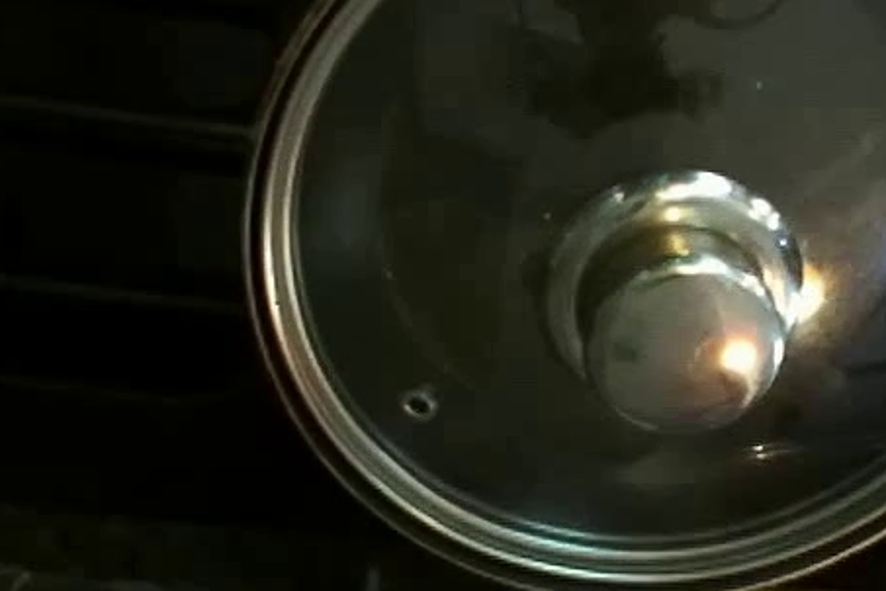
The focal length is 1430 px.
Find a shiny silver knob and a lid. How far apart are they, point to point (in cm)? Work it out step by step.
Shiny silver knob: at (671, 288), depth: about 30.2 cm
Lid: at (671, 181), depth: about 32.0 cm
Difference across the image: about 2.6 cm
Depth difference = 32.0 - 30.2 = 1.8 cm
Straight-line distance = sqrt(difference across the image^2 + depth difference^2) = sqrt(2.6^2 + 1.8^2) = 3.2 cm
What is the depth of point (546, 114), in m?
0.326
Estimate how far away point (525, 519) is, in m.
0.384
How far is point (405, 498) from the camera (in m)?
0.368
